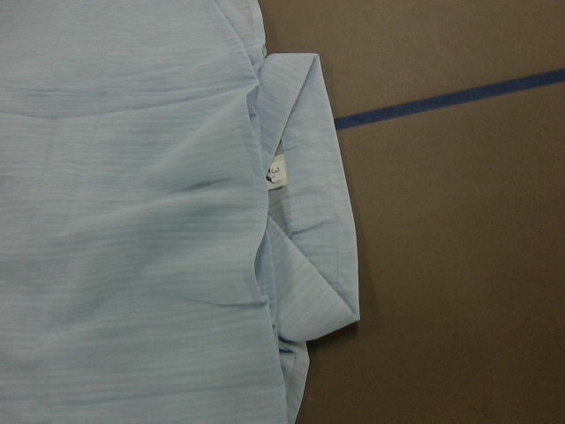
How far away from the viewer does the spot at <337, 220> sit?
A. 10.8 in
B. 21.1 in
A. 10.8 in

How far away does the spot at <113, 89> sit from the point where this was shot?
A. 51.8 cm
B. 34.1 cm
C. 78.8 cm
B. 34.1 cm

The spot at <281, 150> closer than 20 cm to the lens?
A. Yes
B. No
B. No

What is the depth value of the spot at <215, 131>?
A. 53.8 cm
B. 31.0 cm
B. 31.0 cm

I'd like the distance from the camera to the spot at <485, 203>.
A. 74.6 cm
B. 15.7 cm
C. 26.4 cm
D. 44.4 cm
C. 26.4 cm

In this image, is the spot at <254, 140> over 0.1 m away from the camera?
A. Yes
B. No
A. Yes

